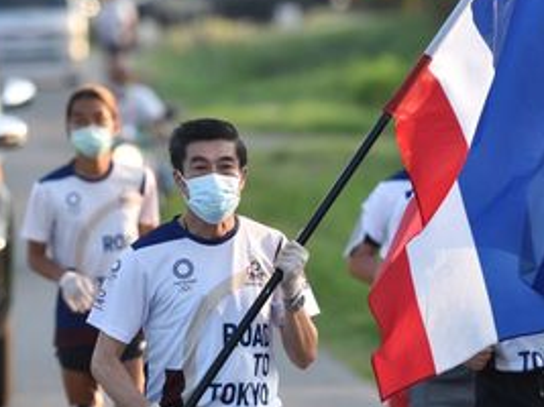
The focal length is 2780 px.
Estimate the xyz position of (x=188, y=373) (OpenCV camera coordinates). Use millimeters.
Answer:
(-221, 450, 7347)

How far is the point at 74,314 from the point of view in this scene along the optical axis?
10005mm

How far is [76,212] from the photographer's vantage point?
33.7 feet

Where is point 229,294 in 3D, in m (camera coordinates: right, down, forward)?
(-0.11, 0.24, 7.34)

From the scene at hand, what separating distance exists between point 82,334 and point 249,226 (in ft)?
8.81

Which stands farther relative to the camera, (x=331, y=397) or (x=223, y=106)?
(x=223, y=106)

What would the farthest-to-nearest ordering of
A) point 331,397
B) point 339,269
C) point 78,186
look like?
point 339,269, point 331,397, point 78,186

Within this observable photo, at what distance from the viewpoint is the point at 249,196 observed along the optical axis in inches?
966

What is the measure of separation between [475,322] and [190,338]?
0.77 m

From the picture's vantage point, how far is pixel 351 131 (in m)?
32.9

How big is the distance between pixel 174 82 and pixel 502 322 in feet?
128

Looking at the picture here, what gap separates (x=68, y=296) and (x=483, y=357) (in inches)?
93.4

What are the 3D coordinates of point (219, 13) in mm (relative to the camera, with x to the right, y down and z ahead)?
(-1288, -4639, 67548)

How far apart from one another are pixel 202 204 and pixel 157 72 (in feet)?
143

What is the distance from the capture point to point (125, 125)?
1841cm

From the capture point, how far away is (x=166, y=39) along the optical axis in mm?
66575

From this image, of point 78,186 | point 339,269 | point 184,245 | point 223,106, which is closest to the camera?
point 184,245

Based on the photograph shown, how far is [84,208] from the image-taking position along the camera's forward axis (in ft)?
33.7

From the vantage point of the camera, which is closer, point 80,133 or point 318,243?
point 80,133

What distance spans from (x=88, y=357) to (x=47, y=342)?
20.6 feet

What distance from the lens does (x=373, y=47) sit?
1784 inches

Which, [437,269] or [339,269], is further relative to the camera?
[339,269]

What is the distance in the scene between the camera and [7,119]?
1421 centimetres
